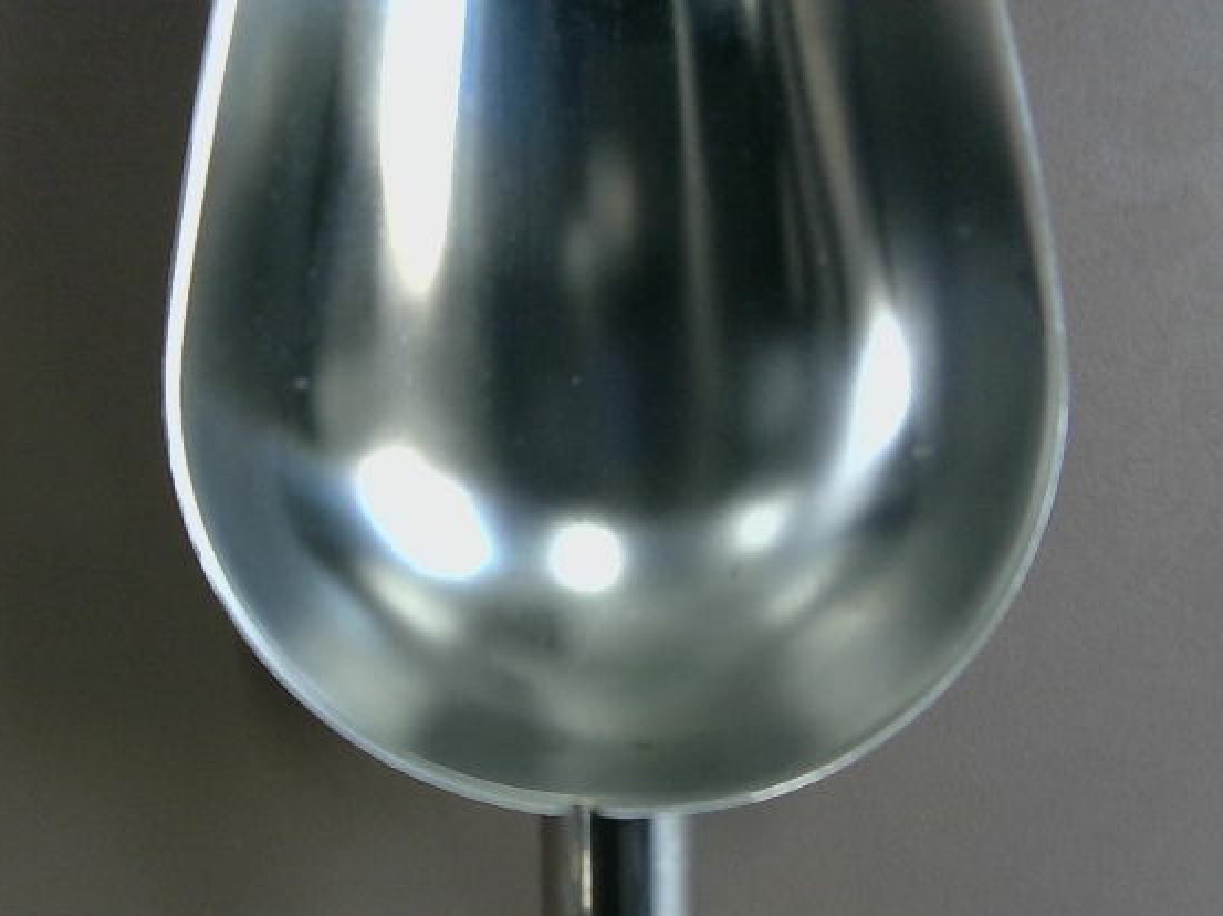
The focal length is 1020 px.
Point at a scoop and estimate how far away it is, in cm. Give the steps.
Pixel: (618, 397)
Opposite edges: (189, 531), (1040, 531)
Apparent size = 1040 - 189 = 851 px
Real size ≈ 10.7 cm
Distance = focal length · real size / apparent size = 1020 · 10.7 / 851 = 12.8 cm
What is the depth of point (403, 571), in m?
0.129
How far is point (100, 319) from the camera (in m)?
0.150
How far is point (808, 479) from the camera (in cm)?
13.5
